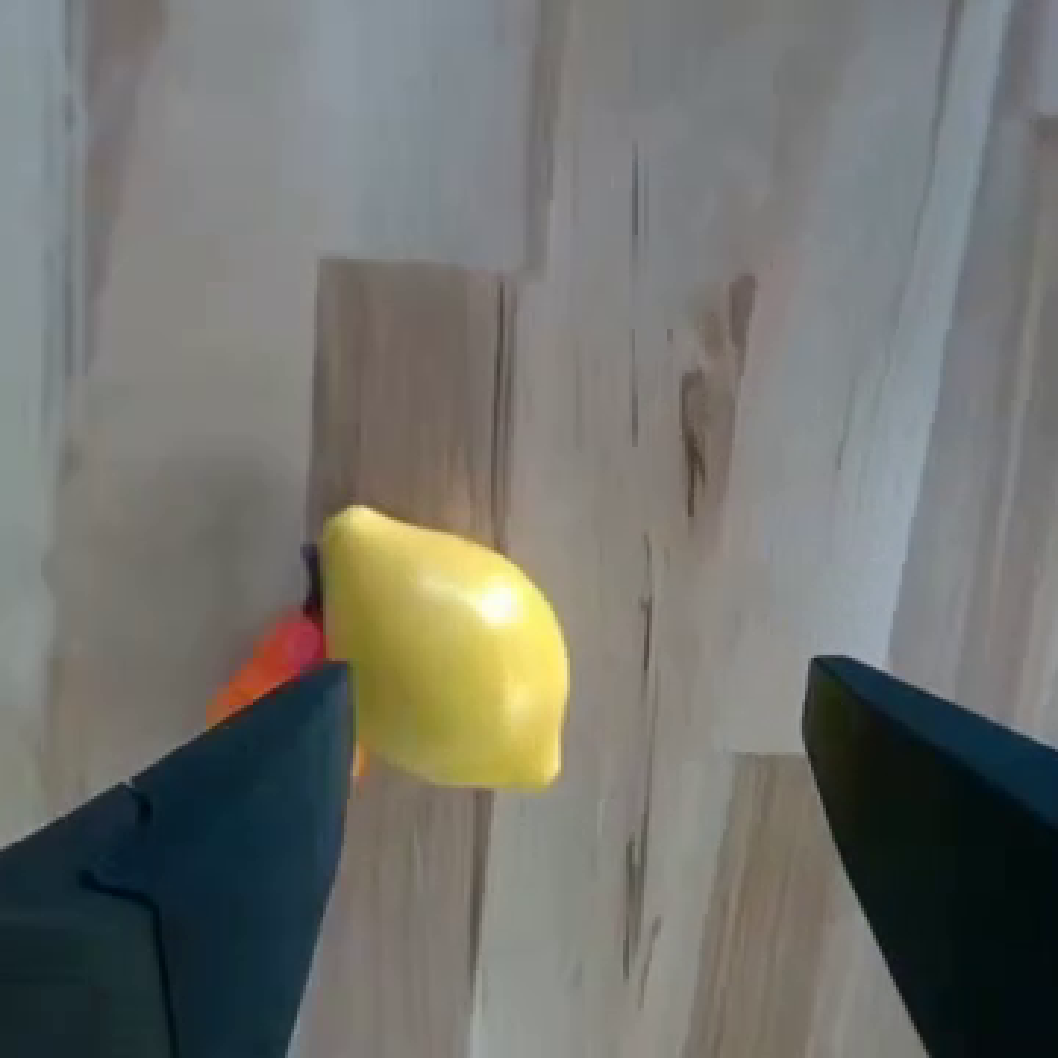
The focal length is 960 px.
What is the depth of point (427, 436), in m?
0.20
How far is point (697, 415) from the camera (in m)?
0.20
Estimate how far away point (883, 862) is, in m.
0.09
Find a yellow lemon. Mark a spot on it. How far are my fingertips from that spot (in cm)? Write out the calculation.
Where the fingertips would meet: pixel (603, 696), depth: about 10.9 cm
Yellow lemon: pixel (442, 653), depth: about 16.9 cm
Ahead = object depth - fingertip depth = 16.9 - 10.9 = 6.0 cm
Right of the fingertips: about -2.3 cm
Down from the fingertips: about 0.3 cm
Straight-line distance = sqrt(ahead^2 + right^2 + down^2) = sqrt(6.0^2 + (-2.3)^2 + 0.3^2) = 6.4 cm
